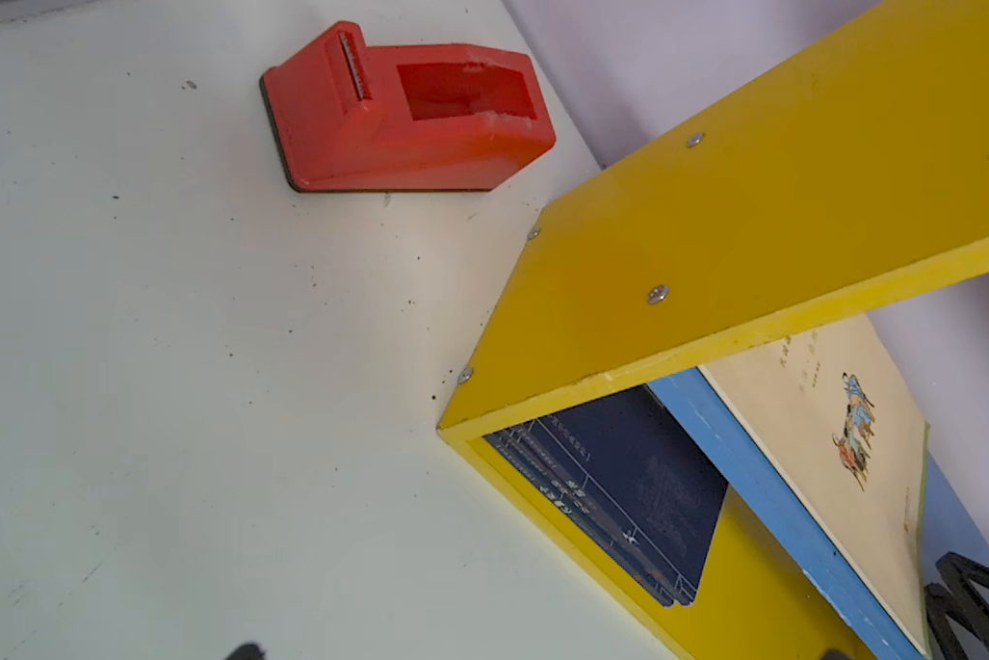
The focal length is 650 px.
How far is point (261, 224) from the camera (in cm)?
32.4
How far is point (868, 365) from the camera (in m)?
0.44
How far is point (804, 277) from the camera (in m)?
0.23
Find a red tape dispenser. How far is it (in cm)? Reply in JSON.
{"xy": [410, 134], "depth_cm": 33.5}
